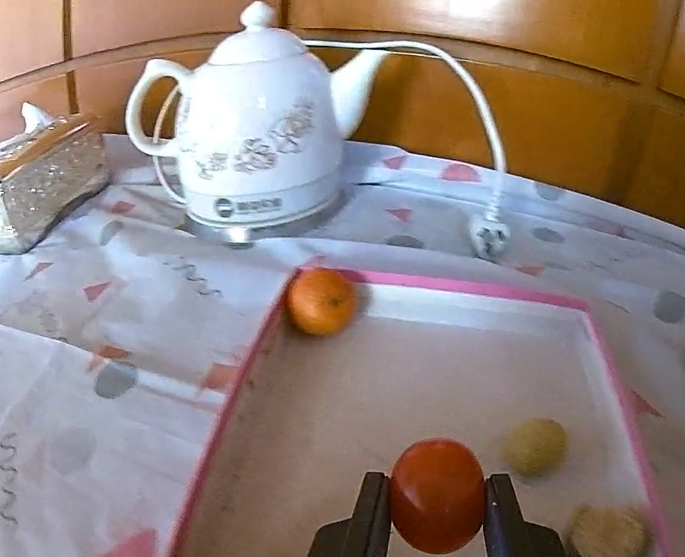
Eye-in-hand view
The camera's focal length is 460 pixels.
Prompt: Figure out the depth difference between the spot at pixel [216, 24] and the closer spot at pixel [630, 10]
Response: 6.3 inches

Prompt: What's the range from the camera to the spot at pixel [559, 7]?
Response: 14.2 inches

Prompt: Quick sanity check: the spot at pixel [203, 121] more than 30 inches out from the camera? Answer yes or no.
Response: no

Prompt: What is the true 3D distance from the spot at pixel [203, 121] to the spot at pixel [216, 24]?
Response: 9.4 inches

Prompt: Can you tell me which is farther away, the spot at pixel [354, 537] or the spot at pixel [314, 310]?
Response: the spot at pixel [314, 310]

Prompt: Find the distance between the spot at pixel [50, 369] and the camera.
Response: 10.3 inches

